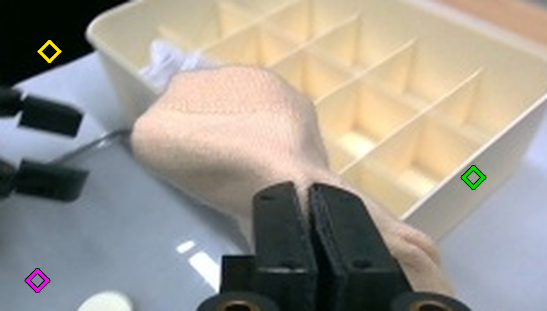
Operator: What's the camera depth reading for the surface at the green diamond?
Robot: around 0.295 m
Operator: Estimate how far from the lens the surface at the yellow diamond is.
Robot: around 1.177 m
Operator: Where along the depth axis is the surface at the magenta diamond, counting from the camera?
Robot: around 0.324 m
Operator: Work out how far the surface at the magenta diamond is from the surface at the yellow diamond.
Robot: around 0.975 m
